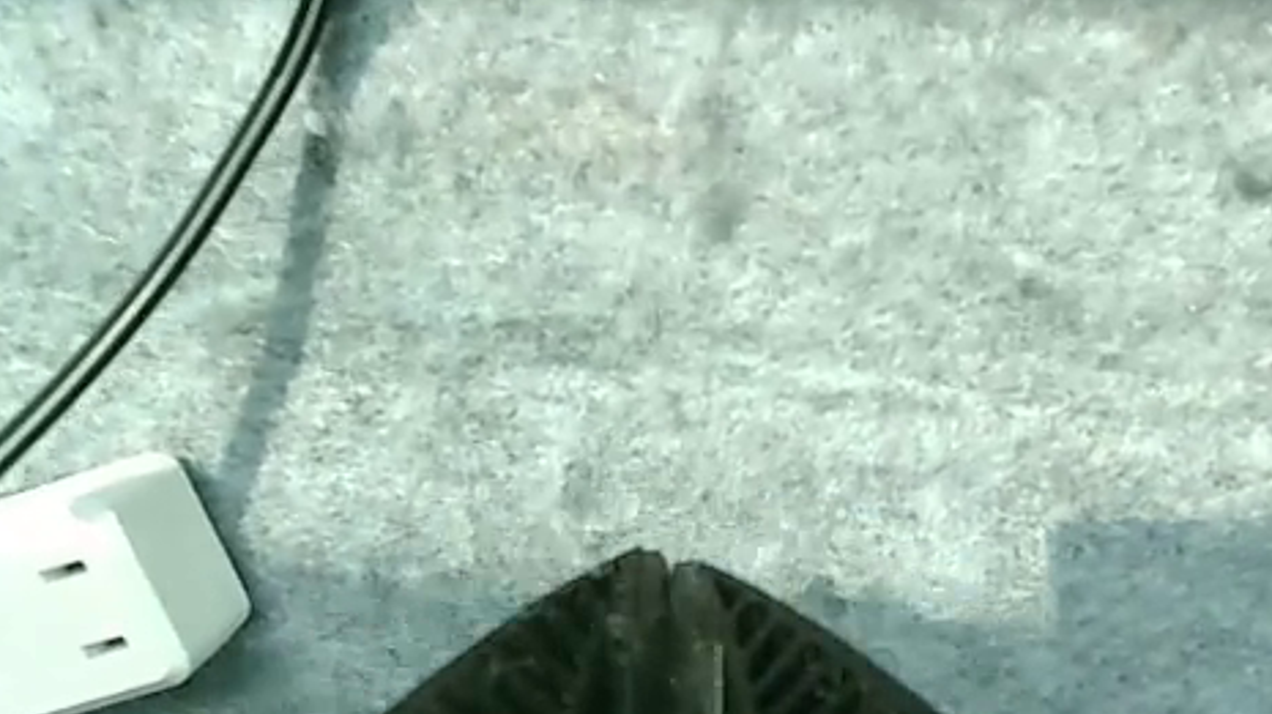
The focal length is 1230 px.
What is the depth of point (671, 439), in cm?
17.8
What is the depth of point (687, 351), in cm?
17.5
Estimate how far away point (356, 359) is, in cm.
17.8
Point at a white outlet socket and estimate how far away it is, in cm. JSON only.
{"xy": [39, 592], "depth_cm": 16.3}
